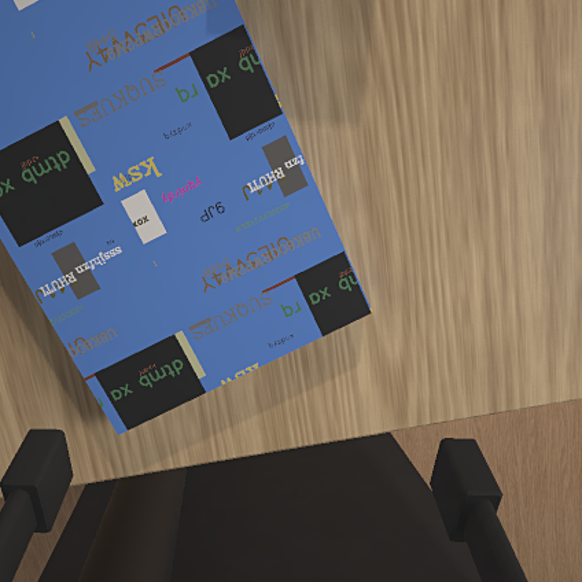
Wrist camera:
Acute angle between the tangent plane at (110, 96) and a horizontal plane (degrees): 0°
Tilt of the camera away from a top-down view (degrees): 12°
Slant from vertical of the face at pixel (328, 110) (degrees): 90°
